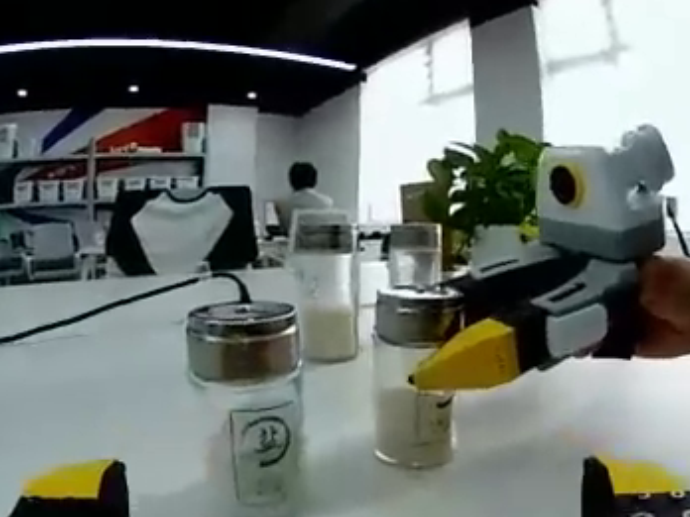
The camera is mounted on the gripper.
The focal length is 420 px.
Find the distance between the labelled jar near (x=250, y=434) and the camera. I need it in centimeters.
14.0 centimeters
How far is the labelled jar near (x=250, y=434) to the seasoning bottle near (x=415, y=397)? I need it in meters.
0.082 meters
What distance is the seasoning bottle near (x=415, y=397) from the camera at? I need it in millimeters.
187 millimeters
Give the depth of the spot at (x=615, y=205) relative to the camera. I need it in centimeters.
18.4 centimeters
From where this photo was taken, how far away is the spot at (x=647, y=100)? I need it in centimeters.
185.3 centimeters
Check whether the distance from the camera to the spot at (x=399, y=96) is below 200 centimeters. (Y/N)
N
